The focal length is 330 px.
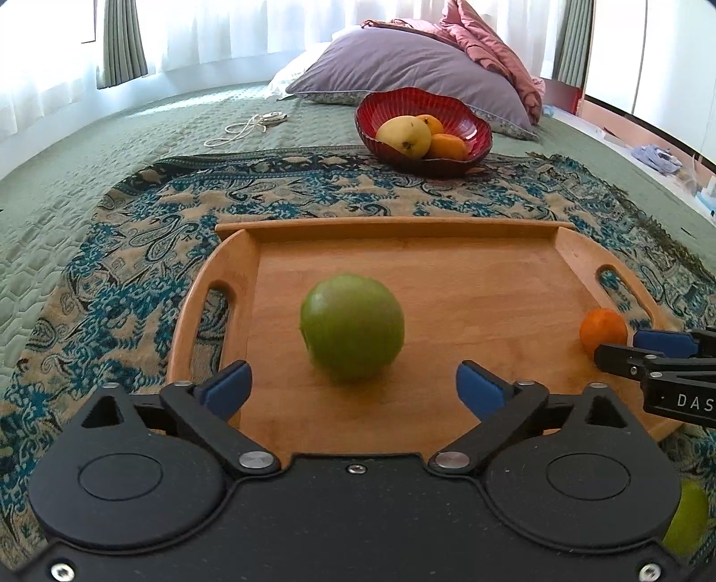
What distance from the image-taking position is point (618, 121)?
1018 millimetres

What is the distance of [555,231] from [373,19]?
137.7 centimetres

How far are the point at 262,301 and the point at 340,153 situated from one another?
0.325 meters

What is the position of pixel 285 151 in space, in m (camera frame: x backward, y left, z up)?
(-0.484, 0.109, 0.201)

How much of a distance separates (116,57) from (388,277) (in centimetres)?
155.9

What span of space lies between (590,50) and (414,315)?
1.818 m

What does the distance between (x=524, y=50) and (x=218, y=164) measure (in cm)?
162.2

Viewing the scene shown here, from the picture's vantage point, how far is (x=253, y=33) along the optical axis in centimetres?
113.7

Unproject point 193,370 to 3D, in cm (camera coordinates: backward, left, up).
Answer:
(-18.6, 10.1, -5.6)

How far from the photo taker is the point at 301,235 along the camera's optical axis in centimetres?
29.0

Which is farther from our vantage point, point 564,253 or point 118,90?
point 118,90

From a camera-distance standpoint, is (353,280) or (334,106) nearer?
(353,280)

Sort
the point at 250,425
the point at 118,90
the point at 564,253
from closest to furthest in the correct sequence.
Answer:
the point at 250,425 < the point at 564,253 < the point at 118,90

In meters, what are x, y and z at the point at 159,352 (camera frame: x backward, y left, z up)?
(-0.197, 0.135, -0.048)

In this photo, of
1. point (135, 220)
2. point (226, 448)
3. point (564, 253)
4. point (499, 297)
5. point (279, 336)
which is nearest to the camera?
point (226, 448)

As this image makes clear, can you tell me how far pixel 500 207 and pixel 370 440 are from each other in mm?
335

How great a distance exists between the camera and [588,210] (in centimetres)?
41.3

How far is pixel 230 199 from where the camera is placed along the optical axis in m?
0.354

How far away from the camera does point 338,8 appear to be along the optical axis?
1102 millimetres

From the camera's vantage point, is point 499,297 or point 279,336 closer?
point 279,336

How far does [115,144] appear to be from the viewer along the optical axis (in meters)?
0.666

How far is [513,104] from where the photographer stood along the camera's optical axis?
723 mm

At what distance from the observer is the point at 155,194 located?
0.378 meters
